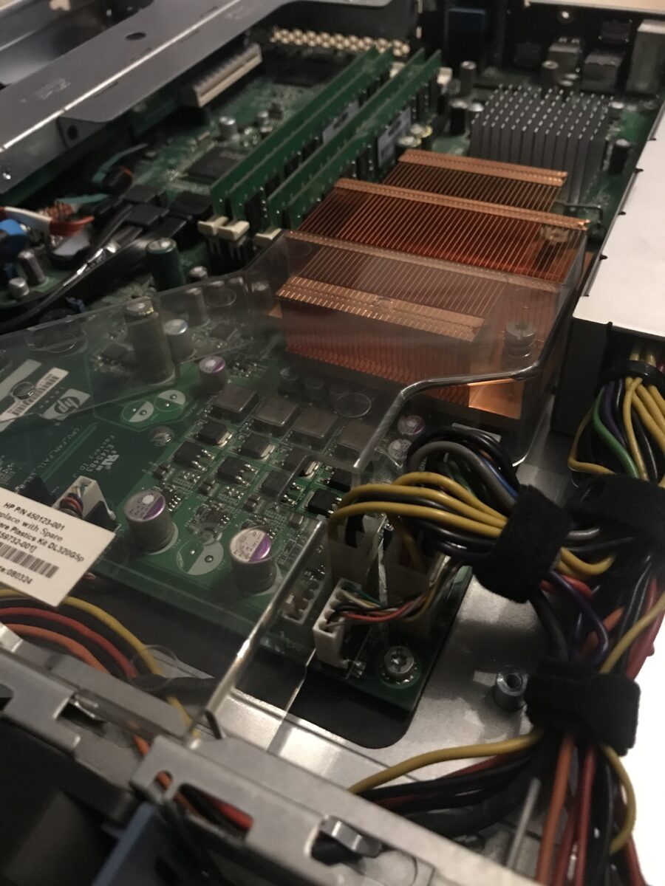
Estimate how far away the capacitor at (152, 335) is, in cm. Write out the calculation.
Edge pixels: (136, 299), (159, 383)
Actual size ≈ 2.7 cm
Size in pixels = √((159 - 136)² + (383 - 299)²) = 87 px
Focal length ≈ 720 px
Depth = focal length × actual size / size in pixels = 720 × 2.7 / 87 = 22.3 cm
